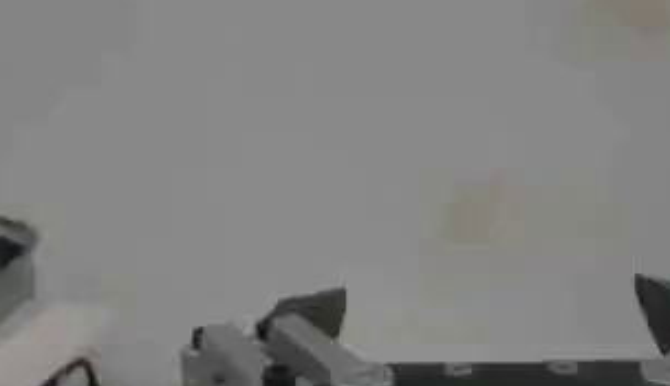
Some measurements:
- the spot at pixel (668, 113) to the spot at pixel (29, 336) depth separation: 23 cm
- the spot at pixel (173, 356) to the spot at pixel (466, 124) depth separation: 11 cm
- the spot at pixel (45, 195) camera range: 70 cm
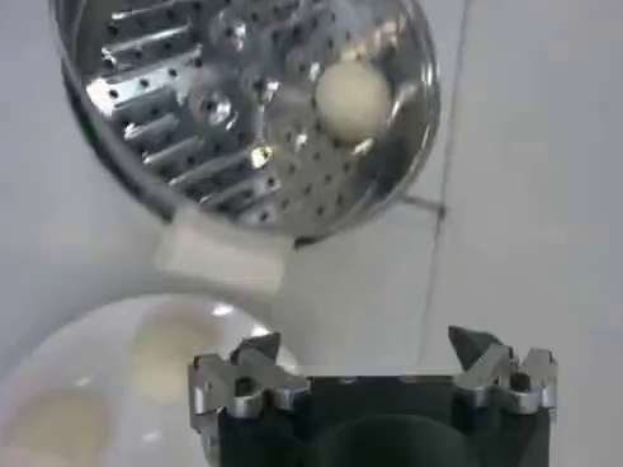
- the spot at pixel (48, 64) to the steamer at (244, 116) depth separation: 9 cm
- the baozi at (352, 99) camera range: 37 cm
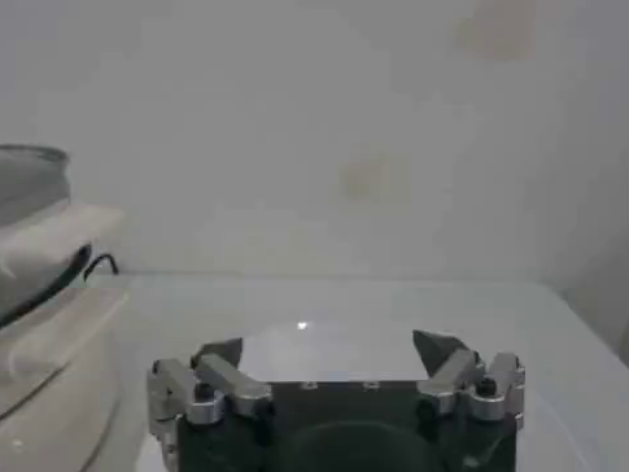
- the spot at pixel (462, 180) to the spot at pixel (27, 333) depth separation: 31 cm
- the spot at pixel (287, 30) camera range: 50 cm
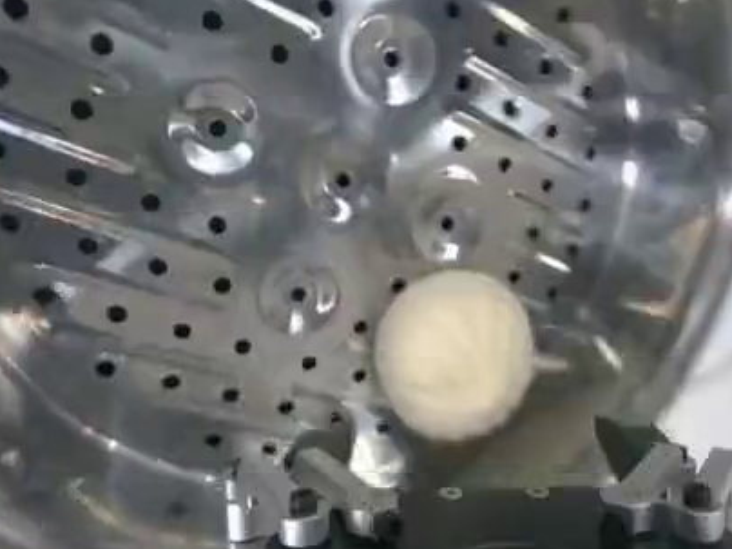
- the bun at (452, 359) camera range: 24 cm
